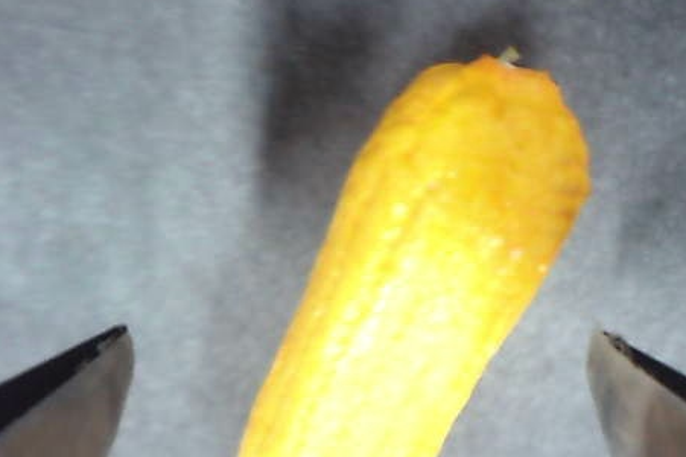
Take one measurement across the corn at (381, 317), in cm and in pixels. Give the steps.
Actual span ≈ 4.0 cm
Edges: (309, 279), (483, 371)
Span in pixels = √((483 − 309)² + (371 − 279)²) = 197 px
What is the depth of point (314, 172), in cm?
16.3
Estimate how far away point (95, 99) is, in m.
0.17
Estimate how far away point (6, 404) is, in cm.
9.5
